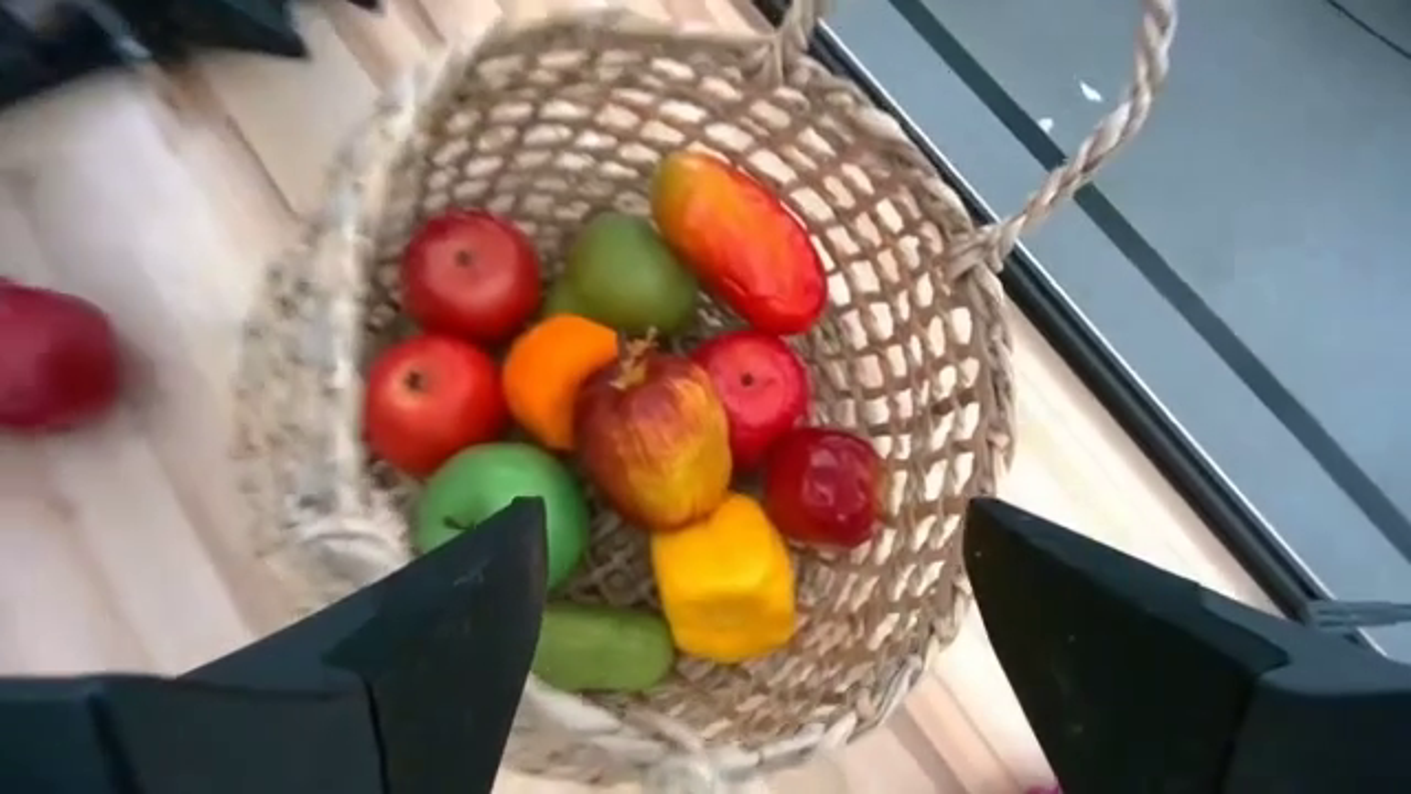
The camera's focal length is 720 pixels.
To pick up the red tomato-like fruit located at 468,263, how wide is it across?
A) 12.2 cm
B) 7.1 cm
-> B
